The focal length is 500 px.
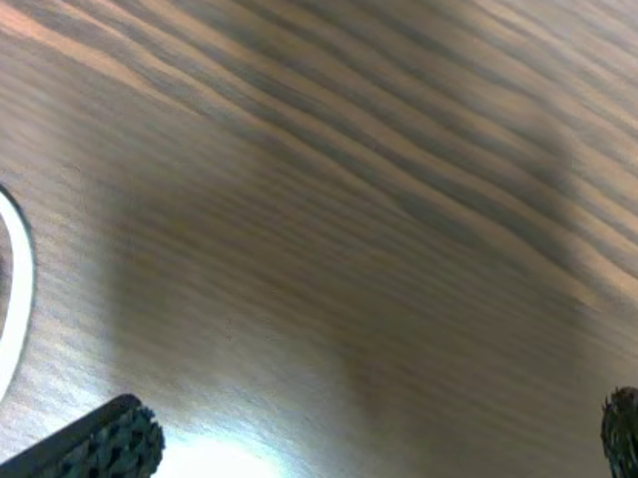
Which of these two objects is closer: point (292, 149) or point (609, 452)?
point (609, 452)

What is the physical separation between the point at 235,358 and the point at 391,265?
0.177 feet

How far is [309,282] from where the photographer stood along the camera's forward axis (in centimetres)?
15.2

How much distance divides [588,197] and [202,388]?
140 mm

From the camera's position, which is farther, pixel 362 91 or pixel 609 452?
pixel 362 91

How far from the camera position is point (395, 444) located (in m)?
0.152

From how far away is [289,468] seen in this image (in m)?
0.148

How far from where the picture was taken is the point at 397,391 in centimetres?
15.3

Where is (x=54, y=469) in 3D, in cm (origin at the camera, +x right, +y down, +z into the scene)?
(-3.6, 3.1, 7.2)

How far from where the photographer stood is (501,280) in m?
0.159

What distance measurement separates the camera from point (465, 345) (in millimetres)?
156

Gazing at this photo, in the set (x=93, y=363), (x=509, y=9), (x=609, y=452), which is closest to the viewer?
(x=609, y=452)

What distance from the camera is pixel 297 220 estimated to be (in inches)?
5.99

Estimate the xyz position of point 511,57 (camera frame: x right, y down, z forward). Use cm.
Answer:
(6.5, -6.2, 16.4)

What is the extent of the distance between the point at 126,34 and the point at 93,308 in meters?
0.077

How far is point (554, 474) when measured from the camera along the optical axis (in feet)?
0.516

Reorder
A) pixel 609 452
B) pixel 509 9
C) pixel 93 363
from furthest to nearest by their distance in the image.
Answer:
pixel 509 9, pixel 93 363, pixel 609 452

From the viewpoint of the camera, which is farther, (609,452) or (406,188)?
(406,188)

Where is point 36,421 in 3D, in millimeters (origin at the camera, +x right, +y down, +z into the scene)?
(-74, 49, 141)

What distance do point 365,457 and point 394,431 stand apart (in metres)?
0.012

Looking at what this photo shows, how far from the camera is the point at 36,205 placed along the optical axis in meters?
0.144

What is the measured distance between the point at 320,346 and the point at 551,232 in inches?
3.39
